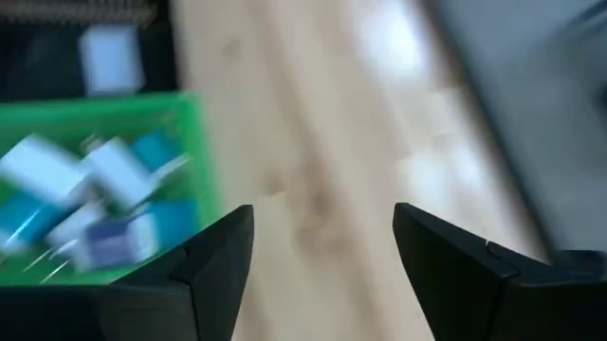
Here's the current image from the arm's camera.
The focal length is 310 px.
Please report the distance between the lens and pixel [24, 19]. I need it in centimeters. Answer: 24.8
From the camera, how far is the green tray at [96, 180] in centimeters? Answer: 20.6
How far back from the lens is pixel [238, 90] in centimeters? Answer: 29.5
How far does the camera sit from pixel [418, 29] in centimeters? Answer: 39.7
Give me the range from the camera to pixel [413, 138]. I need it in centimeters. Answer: 34.2
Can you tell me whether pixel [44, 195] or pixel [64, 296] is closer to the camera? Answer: pixel [64, 296]
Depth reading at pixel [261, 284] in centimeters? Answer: 25.1
